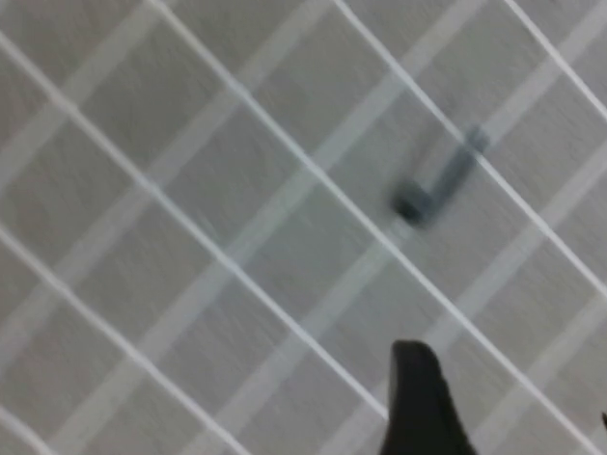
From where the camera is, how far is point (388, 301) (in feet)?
1.012

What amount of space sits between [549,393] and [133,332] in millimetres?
221

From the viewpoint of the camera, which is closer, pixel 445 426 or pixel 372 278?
pixel 445 426

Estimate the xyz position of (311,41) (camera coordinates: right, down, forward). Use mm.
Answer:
(4, -97, 307)

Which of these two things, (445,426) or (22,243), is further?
(22,243)

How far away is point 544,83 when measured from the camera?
321 mm

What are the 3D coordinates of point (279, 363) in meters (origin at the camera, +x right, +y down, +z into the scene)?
(-0.012, 0.070, 0.297)

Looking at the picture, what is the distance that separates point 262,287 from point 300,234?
0.034m

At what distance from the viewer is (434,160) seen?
313 millimetres

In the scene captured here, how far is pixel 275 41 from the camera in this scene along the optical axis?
30.3 cm

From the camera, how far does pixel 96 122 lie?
0.281m

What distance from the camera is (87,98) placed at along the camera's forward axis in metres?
0.281

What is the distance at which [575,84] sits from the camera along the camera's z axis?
323 mm

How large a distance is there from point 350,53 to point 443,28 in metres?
0.053

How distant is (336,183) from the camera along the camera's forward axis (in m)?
0.307

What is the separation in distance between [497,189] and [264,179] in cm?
12.6

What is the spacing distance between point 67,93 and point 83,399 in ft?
0.480

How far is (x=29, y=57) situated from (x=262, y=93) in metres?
0.111

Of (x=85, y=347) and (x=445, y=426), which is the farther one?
(x=85, y=347)

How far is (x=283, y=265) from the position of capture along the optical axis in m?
0.300

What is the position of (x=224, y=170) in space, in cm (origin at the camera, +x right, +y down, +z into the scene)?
(-3.9, -2.9, 29.1)
